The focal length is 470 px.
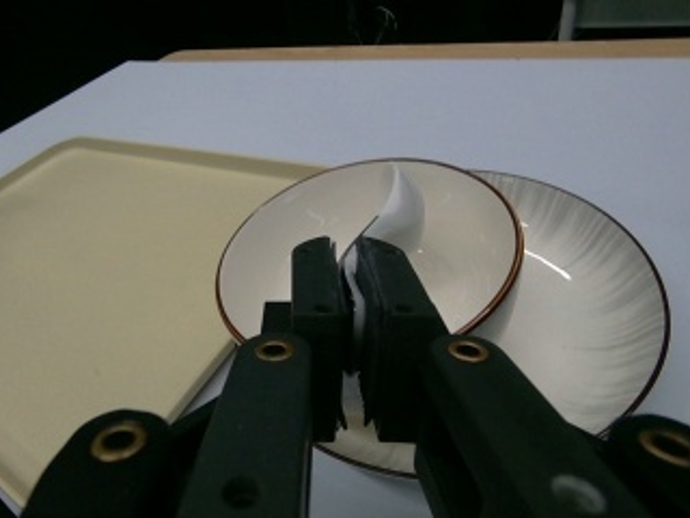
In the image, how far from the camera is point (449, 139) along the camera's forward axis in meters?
0.370

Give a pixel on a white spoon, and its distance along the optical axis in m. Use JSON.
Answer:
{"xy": [402, 203], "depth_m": 0.157}

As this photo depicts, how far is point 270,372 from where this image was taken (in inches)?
2.60

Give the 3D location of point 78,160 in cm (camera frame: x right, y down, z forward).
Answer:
(-27.8, -10.2, 46.4)

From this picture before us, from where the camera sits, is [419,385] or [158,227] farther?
[158,227]

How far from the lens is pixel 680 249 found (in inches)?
10.02

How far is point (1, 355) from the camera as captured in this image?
10.71 inches

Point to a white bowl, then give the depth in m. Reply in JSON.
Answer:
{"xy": [449, 232], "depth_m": 0.205}

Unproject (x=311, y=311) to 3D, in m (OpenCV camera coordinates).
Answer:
(-0.006, 0.009, 0.081)

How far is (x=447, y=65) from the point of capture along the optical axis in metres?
0.470

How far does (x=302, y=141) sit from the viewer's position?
0.410 metres

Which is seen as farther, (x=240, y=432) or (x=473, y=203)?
(x=473, y=203)

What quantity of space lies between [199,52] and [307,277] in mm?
749

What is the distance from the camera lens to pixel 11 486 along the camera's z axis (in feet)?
0.661

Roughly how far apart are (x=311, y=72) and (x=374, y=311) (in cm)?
49.3

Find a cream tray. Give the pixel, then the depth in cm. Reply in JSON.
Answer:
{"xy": [42, 268], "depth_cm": 33.3}

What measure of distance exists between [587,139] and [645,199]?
7.3 centimetres

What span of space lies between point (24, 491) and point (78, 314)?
0.115 meters

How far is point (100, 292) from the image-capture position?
11.85 inches

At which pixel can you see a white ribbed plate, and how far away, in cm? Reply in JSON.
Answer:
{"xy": [591, 292], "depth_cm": 22.0}

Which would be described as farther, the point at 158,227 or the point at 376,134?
the point at 376,134
